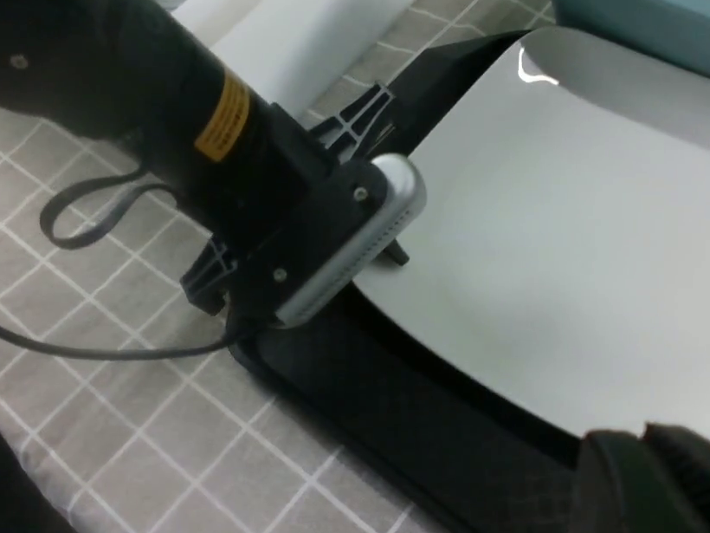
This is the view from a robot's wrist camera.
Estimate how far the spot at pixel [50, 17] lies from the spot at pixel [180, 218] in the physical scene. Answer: Roughly 24.5 centimetres in a straight line.
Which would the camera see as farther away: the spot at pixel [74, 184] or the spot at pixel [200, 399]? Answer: The spot at pixel [74, 184] is the more distant one.
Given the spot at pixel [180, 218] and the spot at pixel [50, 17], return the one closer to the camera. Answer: The spot at pixel [50, 17] is closer to the camera.
